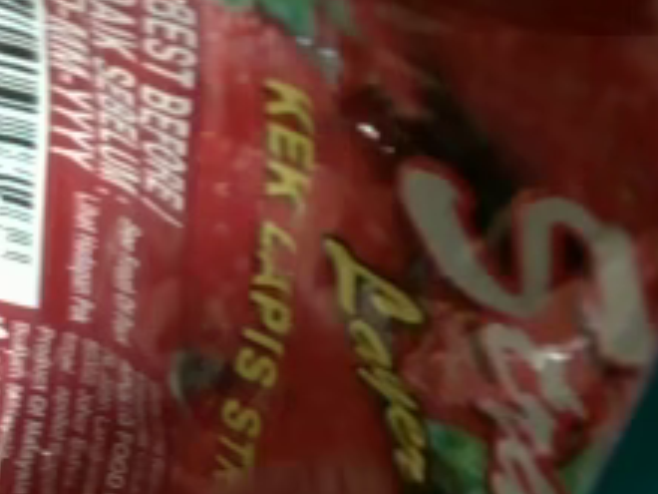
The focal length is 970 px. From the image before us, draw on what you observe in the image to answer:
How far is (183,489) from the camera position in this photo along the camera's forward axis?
0.07m

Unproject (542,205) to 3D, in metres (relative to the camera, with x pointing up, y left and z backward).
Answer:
(0.003, -0.013, -0.065)

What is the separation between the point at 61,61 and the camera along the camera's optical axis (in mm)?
69

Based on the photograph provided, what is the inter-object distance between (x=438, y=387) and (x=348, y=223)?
0.042 feet

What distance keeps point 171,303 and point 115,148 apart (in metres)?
0.01

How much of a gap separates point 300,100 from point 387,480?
27mm

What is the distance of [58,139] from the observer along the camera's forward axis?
7.0cm

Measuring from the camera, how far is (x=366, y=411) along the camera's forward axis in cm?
6.9

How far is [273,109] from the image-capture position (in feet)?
0.23

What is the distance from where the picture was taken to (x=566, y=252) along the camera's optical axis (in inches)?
2.51

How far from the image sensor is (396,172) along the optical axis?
68 mm

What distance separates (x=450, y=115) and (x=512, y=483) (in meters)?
0.03

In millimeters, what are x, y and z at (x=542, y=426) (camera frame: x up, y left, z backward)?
(-11, -13, -63)

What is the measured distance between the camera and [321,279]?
7.0cm

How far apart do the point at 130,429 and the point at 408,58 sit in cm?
3.5

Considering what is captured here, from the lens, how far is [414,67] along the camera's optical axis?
0.226 feet

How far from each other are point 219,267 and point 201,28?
1.7 cm

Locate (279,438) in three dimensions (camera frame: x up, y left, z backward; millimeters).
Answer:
(-14, 4, -72)
